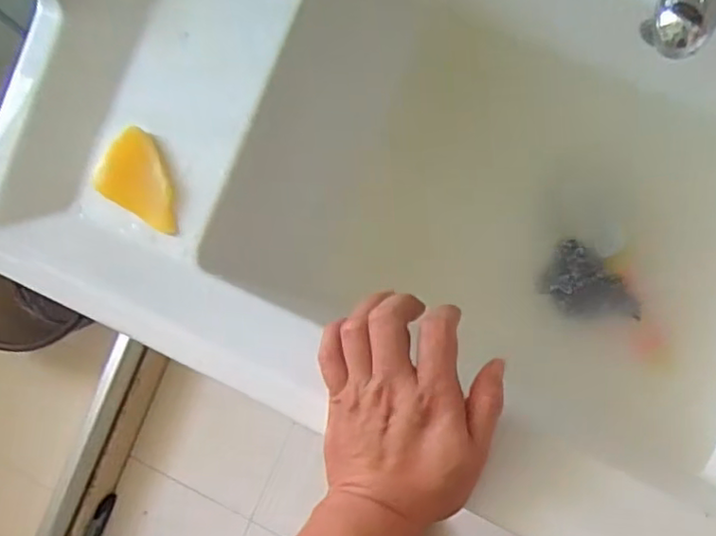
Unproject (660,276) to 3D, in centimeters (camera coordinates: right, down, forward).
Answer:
(23.9, 0.8, 50.6)

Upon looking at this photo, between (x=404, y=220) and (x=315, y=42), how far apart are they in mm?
142

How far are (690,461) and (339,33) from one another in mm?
417

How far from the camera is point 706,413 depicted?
0.483m

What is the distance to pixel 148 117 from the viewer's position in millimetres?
502

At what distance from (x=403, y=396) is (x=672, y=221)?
270 mm

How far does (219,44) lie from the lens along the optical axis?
50.9 cm

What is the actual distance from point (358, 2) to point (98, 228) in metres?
0.249

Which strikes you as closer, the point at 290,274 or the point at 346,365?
the point at 346,365

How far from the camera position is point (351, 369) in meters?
0.399

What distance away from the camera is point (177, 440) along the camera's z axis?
140.1cm

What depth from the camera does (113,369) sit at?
129.5 centimetres

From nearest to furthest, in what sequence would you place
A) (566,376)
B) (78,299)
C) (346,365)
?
(346,365)
(78,299)
(566,376)

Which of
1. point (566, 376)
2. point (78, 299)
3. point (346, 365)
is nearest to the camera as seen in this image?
point (346, 365)

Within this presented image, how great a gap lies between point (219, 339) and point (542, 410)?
0.265 m

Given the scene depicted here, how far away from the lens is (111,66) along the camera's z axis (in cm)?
51.9

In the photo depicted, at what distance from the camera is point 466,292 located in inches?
21.08

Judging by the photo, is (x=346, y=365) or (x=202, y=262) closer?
(x=346, y=365)

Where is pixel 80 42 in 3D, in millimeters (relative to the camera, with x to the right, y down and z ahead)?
(-199, -157, 514)

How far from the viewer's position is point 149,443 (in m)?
1.386

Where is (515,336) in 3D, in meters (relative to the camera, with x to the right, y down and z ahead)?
(0.132, 0.059, 0.534)
